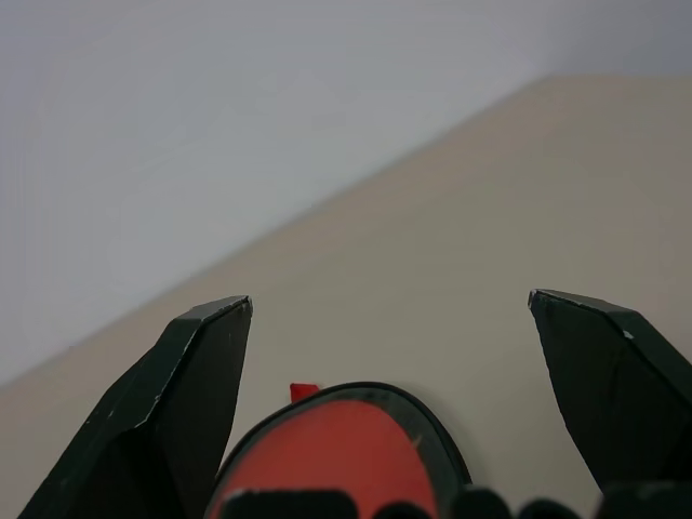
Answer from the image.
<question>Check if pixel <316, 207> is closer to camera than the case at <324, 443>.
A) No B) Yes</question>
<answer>A</answer>
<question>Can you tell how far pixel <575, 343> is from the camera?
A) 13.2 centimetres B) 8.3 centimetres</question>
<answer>B</answer>
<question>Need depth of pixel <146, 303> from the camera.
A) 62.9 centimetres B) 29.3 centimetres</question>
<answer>A</answer>
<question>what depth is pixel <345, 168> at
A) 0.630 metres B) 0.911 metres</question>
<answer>A</answer>
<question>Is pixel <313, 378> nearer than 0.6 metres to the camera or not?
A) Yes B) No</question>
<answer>A</answer>
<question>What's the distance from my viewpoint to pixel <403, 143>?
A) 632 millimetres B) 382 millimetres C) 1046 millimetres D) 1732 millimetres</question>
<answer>A</answer>
